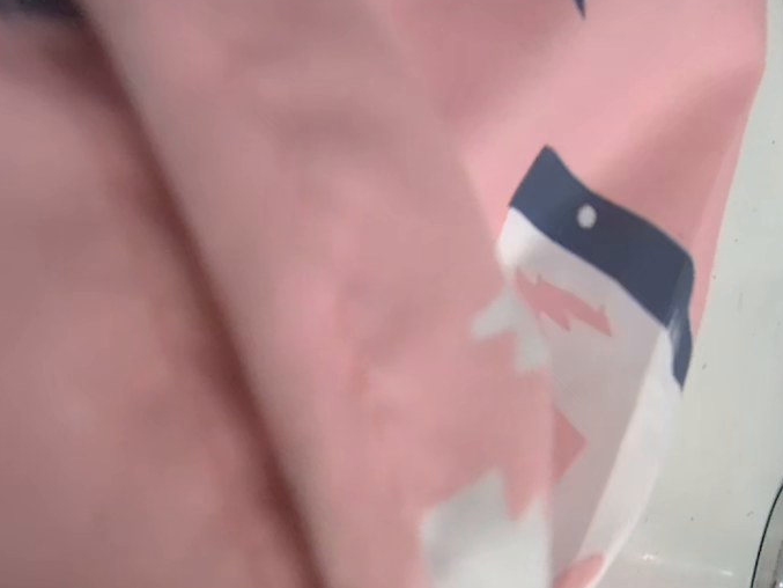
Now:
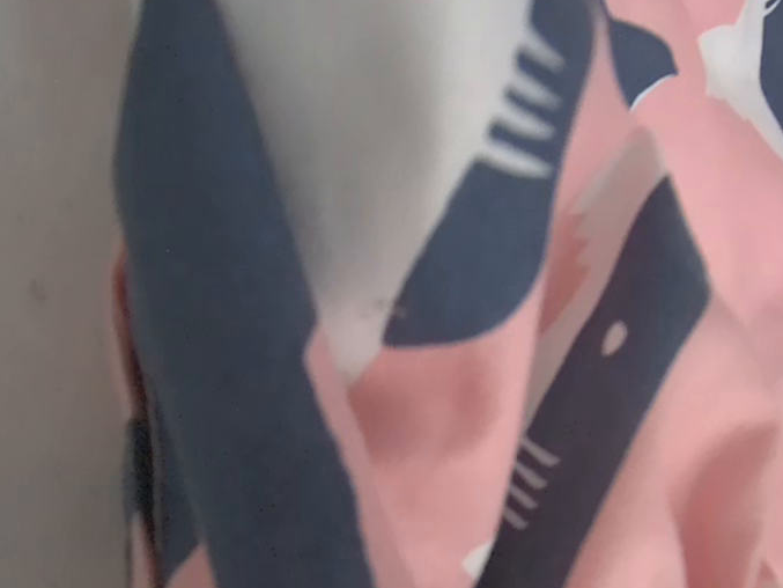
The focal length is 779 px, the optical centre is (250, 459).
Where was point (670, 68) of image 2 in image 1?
out of view
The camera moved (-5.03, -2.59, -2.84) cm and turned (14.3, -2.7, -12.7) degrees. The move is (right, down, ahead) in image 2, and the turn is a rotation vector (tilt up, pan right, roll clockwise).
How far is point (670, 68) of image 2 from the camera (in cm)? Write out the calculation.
In image 1: out of view, so can't triangulate
Depth by eye ≈ 16.1 cm
